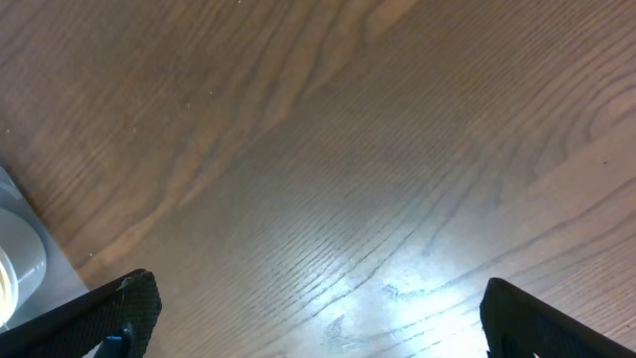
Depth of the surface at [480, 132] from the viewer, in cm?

~28.5 centimetres

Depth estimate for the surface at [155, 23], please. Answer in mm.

~277 millimetres

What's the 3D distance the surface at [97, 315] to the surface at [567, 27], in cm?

~34.3 centimetres

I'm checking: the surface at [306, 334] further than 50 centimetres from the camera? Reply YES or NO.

NO

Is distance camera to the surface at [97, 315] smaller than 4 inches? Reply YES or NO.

YES

